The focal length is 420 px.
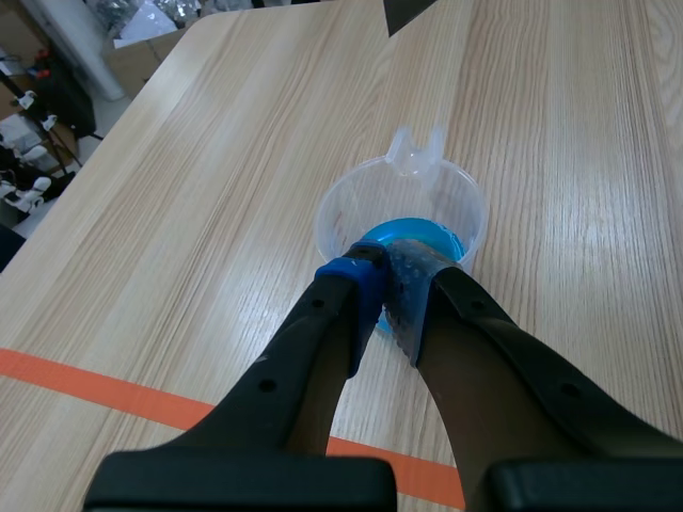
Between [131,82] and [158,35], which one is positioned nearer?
[158,35]

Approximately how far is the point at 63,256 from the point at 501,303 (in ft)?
1.298

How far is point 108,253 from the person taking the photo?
39.0 cm

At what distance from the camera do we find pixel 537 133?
356 millimetres

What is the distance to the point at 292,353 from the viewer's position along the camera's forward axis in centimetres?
7.2

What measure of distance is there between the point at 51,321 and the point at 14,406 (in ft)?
0.236

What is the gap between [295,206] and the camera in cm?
37.0

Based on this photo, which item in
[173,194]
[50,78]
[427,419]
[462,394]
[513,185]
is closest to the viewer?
[462,394]

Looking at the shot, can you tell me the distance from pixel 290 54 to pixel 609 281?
0.432 m

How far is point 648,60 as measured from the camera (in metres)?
0.376

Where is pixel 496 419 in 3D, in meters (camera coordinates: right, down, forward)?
(0.027, 0.028, 0.074)

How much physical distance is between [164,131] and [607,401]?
0.515 m

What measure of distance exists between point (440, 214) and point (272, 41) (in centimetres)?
41.6

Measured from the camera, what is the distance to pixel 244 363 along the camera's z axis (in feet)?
0.974

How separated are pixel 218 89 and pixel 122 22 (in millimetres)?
2008

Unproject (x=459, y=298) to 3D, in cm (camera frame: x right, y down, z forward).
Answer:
(2.4, 0.7, 9.0)

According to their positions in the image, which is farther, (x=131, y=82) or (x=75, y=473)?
(x=131, y=82)

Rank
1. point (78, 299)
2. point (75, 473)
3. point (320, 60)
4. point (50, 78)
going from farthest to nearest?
point (50, 78)
point (320, 60)
point (78, 299)
point (75, 473)

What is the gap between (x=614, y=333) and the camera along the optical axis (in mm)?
254

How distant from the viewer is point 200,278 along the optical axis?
34.8cm

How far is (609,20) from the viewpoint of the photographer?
1.371 feet

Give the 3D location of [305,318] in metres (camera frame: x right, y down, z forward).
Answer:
(-0.008, 0.011, 0.082)
